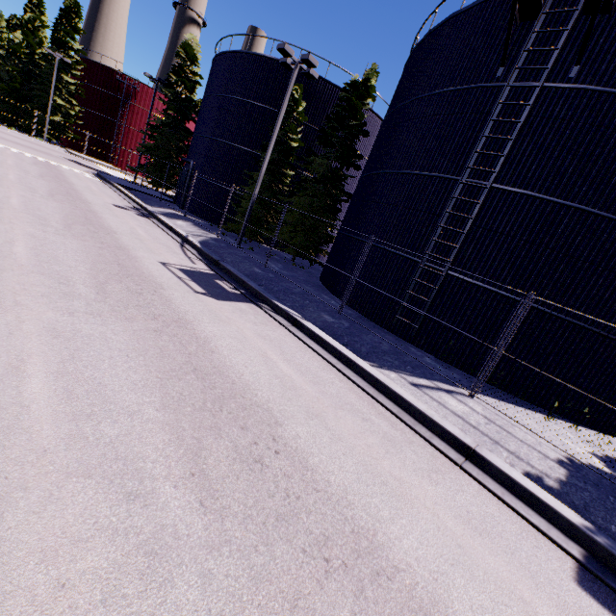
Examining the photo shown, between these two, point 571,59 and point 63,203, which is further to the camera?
point 63,203

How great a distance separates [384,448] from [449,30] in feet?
51.5

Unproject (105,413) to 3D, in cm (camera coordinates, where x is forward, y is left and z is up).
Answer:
(346, 228, -119)

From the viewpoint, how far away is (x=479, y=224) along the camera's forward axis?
1042 cm

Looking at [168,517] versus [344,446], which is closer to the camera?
[168,517]

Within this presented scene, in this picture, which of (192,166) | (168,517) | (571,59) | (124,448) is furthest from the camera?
(192,166)

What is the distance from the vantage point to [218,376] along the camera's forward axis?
4.98m

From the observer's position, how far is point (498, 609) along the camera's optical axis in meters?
3.05

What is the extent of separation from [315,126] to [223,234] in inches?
412

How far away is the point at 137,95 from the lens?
4366cm

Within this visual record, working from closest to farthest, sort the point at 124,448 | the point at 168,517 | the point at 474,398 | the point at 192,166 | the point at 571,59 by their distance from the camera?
the point at 168,517 < the point at 124,448 < the point at 474,398 < the point at 571,59 < the point at 192,166

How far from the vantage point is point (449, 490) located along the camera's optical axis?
4516 millimetres

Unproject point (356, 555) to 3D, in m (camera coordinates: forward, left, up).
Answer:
(3.01, -0.48, -2.42)

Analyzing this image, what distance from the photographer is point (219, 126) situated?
2355 centimetres

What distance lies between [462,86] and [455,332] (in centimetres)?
894

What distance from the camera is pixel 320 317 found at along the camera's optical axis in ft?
35.2

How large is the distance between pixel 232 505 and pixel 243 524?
209 mm

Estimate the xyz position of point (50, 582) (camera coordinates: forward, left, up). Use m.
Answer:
(2.03, 1.69, -1.81)

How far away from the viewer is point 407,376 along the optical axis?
849 cm

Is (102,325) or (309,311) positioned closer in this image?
(102,325)

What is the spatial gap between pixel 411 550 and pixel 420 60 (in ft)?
57.4

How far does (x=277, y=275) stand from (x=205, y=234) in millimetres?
6752

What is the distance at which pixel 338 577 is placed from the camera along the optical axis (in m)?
2.75
